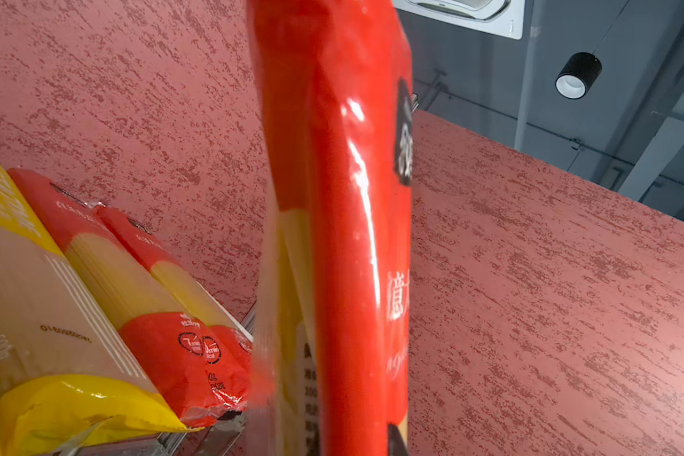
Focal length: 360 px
### After mirroring the image left-to-right, would the yellow pack at [55, 372] sit to the right or left of the long red spaghetti pack at [197, 374]?
(a) right
(b) left
a

### If a fog effect that thickens with distance were added to this image, which of the yellow pack at [55, 372] or the long red spaghetti pack at [197, 374] would stay more clearly visible?
(a) the yellow pack
(b) the long red spaghetti pack
a

### In the camera's view, would moving the gripper a little to the right bring it sideways nearer to the long red spaghetti pack at [197, 374]?
(a) yes
(b) no
b

### Assuming grippers parked at each side edge of the image and the closer one picks things up, will the right gripper pick up the yellow pack at [55, 372]?
(a) no
(b) yes
a

### Suppose both were swapped for identical balls at the same spots. Which ball would appear tinier, the long red spaghetti pack at [197, 374] or the yellow pack at [55, 372]?
(a) the yellow pack
(b) the long red spaghetti pack
b

